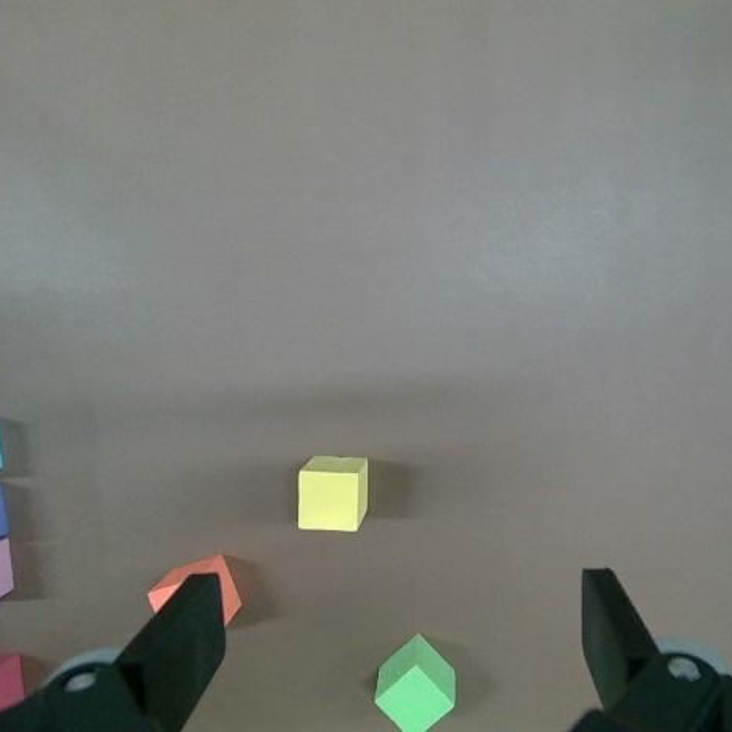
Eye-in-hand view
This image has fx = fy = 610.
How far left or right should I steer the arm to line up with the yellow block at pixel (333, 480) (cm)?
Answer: 9.3 left
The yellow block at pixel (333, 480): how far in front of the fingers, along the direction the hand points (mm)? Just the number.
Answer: 423
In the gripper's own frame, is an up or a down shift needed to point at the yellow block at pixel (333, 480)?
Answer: down
